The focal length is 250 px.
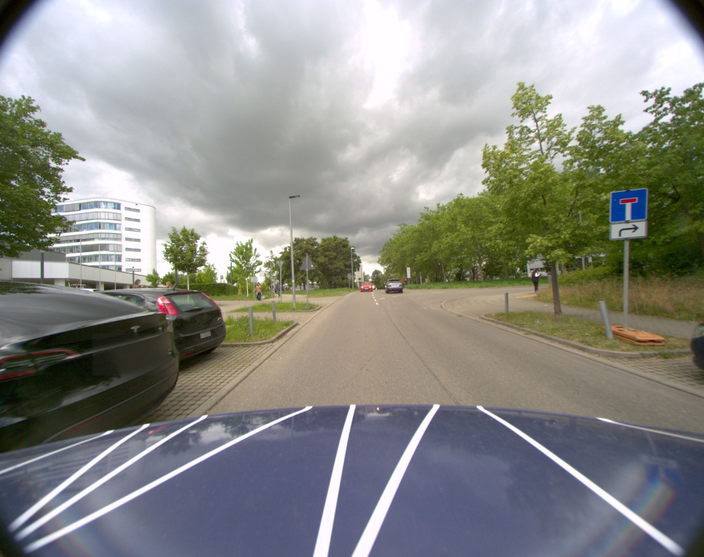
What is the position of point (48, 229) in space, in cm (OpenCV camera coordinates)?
(-1740, -293, 1412)

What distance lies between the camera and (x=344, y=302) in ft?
61.5

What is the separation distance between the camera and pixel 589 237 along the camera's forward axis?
5774mm

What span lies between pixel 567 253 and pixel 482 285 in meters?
25.8

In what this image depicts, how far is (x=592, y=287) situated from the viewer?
395 inches

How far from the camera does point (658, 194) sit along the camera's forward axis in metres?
7.38

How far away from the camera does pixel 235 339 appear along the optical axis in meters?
6.37

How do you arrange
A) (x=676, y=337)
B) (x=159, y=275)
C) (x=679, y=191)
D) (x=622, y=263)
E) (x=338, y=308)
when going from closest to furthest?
1. (x=676, y=337)
2. (x=679, y=191)
3. (x=622, y=263)
4. (x=338, y=308)
5. (x=159, y=275)

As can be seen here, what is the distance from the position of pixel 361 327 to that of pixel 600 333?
262 inches

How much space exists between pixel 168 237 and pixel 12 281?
124ft

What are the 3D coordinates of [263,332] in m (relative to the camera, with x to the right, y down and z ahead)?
(-2.77, 1.56, 7.57)

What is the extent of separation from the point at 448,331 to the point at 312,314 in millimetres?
6588

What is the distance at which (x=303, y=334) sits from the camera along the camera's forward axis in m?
7.86

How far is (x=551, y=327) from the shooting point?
22.7ft

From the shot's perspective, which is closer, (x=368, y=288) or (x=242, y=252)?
(x=242, y=252)

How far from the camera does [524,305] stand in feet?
38.5

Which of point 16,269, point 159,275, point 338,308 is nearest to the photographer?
point 338,308

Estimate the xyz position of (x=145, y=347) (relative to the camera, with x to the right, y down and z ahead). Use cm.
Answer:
(-210, 67, 249)

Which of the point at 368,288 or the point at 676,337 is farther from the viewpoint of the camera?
the point at 368,288

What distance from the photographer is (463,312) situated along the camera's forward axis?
11877mm

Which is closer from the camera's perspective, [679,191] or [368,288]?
[679,191]

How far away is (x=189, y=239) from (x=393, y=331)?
15.4 metres

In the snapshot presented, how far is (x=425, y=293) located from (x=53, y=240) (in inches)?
1194
